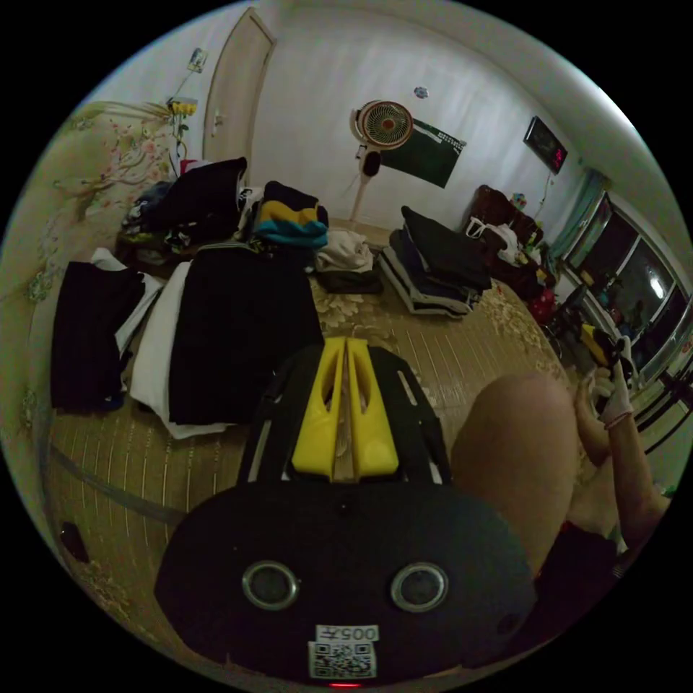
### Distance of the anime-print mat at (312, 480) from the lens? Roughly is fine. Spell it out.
No anime-print mat in view

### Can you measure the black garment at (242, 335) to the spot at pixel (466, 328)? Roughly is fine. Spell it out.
Seventy-five centimetres

